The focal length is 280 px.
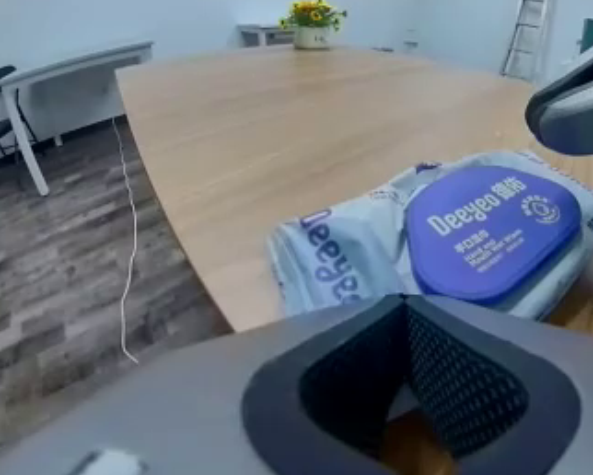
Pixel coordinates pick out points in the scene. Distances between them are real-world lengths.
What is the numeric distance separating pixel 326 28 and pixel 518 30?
3.454 meters

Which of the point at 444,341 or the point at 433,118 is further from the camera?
the point at 433,118

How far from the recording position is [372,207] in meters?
0.135

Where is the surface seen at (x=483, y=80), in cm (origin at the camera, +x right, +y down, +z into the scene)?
(41.6, -35.6, 46.4)

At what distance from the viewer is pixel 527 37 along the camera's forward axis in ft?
6.553

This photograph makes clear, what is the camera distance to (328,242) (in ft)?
0.436

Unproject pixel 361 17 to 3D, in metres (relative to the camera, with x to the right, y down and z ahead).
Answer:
(0.664, -2.866, 2.857)

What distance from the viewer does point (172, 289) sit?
3.665ft

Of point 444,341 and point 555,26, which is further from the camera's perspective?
point 555,26

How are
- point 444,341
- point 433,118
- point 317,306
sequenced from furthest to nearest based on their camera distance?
point 433,118 > point 317,306 > point 444,341

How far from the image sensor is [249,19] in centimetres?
239.2

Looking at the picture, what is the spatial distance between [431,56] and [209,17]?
10.590ft

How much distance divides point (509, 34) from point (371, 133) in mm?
4014

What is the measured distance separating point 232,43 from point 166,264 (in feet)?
7.809

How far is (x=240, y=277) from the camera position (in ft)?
0.509

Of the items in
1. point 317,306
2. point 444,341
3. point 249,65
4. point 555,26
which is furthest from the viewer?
point 555,26

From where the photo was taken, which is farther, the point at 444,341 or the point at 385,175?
the point at 385,175

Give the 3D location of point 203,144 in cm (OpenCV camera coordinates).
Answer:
(-9.7, -8.8, 28.1)

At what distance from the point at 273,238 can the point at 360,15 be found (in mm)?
3971

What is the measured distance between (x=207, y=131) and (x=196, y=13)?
2793mm

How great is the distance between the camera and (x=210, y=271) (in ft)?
0.525

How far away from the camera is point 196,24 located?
222.5cm

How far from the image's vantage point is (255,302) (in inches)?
5.60
